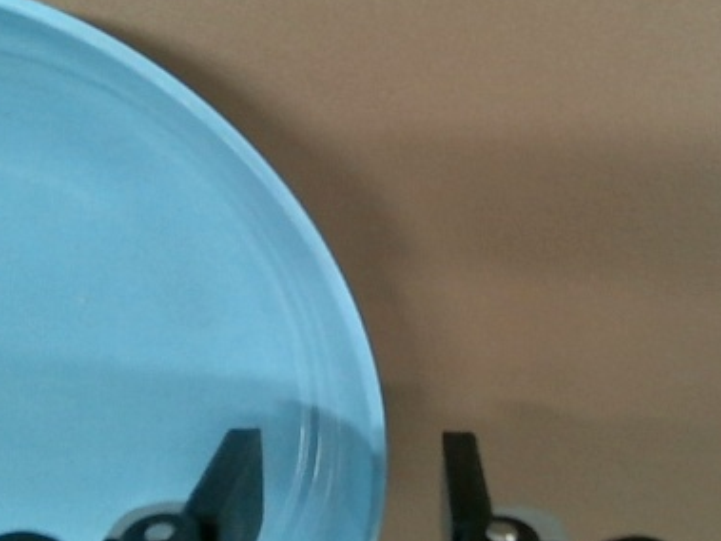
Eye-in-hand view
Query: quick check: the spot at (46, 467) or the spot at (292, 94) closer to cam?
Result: The spot at (292, 94), by the look of it.
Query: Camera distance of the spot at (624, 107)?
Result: It's about 0.16 m away.
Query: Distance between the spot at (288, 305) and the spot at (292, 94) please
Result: Estimated: 0.05 m.
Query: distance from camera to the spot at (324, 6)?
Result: Maybe 0.16 m.
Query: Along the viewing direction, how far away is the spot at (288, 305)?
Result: 0.17 m from the camera.
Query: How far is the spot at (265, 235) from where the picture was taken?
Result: Roughly 0.17 m.
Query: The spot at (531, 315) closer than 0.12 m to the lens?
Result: no
